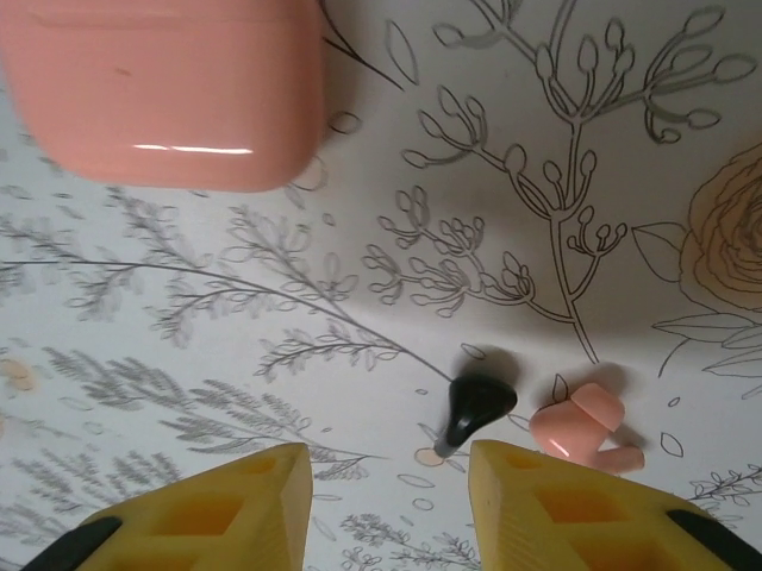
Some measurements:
**the move, not forward, that aims the claw at the pink case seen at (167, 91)? Reply in plain English.**
Move 3.7 cm to the left and 6.9 cm up to align with the pink case.

**Tell me the sideways offset of the pink earbud seen at (580, 431) relative to the end effector. Reply in plain English.**
It comes to 4.7 cm to the right.

**aim check on the loose black earbud seen at (476, 405), tolerance 1 cm
Reply YES or NO.**
NO

**Would moving the gripper 3 cm in its pointing direction leave it still before the pink case? Reply YES or NO.**
NO

**What's the remaining forward stroke to the loose black earbud seen at (476, 405)? Reply in plain English.**
2.1 cm or so.

